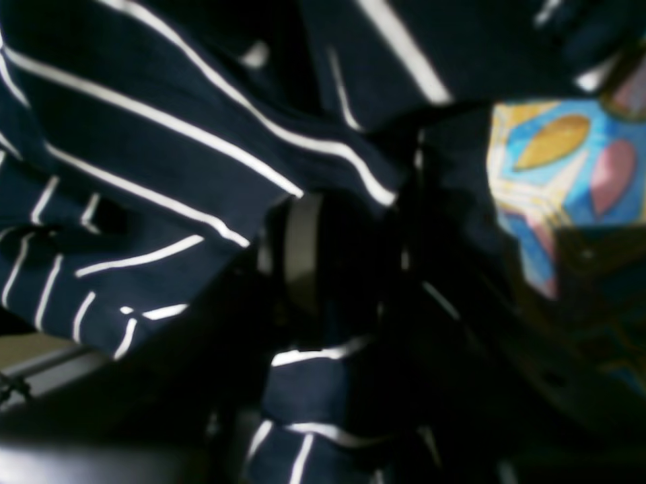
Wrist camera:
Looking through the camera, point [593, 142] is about 84 millimetres away.
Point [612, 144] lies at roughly 82 millimetres from the camera.
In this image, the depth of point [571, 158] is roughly 86 millimetres.
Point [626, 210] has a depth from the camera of 82 millimetres.
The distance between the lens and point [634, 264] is 82 millimetres.
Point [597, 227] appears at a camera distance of 85 millimetres.
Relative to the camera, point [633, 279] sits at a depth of 83 millimetres.
